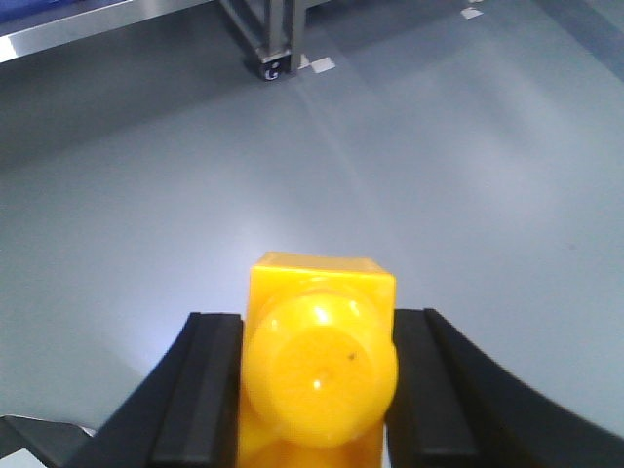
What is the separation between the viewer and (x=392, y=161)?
1.359 meters

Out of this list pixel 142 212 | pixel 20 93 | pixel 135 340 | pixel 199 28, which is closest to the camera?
pixel 135 340

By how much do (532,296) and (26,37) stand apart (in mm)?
1267

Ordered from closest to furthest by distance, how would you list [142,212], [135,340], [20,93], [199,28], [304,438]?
[304,438] < [135,340] < [142,212] < [20,93] < [199,28]

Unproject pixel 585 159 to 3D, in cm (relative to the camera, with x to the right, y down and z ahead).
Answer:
(80.2, -17.3, 142.1)

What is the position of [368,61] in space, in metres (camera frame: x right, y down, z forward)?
(0.183, -0.498, 1.538)

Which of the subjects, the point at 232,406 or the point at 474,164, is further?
the point at 474,164

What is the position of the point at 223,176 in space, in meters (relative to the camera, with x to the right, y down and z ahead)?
(-0.230, -0.111, 1.286)

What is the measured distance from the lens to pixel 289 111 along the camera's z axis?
4.638 feet

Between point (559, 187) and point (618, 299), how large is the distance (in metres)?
0.333

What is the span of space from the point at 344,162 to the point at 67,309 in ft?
2.536

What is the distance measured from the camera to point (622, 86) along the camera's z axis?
1579 millimetres

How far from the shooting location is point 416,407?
0.297 feet

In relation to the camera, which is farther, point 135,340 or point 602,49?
point 602,49

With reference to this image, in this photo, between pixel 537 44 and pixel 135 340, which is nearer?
pixel 135 340

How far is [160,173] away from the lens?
127.5cm

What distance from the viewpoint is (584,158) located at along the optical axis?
4.662 feet

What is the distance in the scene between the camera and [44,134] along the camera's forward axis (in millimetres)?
1298

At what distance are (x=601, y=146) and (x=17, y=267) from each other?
1603 millimetres

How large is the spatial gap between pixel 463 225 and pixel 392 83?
51.4 centimetres

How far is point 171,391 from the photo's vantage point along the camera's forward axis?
92 millimetres

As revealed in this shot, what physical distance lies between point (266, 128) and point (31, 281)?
2.296 ft

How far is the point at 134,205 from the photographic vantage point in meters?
1.221
